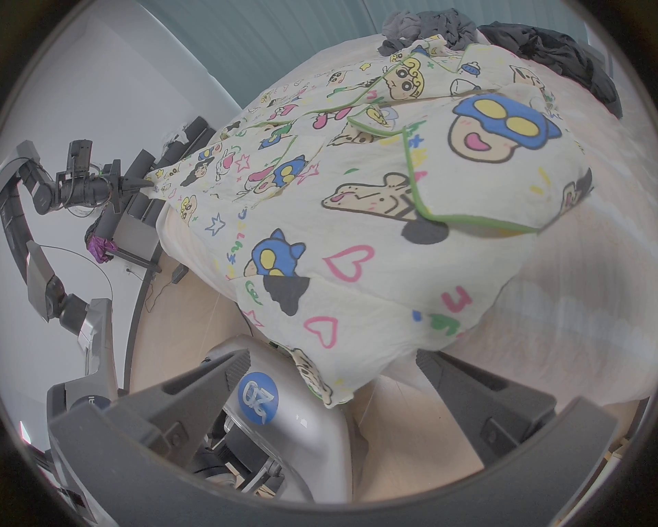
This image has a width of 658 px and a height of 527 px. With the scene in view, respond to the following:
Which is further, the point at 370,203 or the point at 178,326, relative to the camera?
the point at 178,326

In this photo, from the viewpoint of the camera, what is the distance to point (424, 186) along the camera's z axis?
6.3cm

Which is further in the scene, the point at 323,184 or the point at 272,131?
the point at 272,131

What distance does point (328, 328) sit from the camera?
3.43 inches

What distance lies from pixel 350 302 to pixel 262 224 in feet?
0.266

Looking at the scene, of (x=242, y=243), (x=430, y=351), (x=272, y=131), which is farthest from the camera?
(x=272, y=131)

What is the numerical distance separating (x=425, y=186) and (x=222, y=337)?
88.4cm

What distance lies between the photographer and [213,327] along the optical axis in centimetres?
73.6

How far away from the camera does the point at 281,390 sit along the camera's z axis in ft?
0.850

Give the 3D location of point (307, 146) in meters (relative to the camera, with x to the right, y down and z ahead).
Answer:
(-0.019, -0.105, 0.141)

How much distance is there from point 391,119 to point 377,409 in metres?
0.574

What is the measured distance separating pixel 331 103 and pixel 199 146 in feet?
6.774

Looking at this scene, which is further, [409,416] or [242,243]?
[409,416]

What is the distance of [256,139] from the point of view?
192 millimetres

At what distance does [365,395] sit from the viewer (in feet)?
1.334

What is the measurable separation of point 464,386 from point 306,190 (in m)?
0.134

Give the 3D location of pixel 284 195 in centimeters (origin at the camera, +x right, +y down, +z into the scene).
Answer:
(-3.2, -5.0, 12.2)

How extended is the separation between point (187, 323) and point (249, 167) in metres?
1.104

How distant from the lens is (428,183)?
0.062 metres

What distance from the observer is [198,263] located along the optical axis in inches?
8.36

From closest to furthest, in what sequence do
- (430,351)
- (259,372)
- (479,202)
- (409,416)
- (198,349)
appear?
(479,202) → (430,351) → (259,372) → (409,416) → (198,349)

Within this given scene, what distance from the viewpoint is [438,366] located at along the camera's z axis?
0.067m

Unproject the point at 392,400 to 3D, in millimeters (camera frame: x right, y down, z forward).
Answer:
(168, 359, 380)
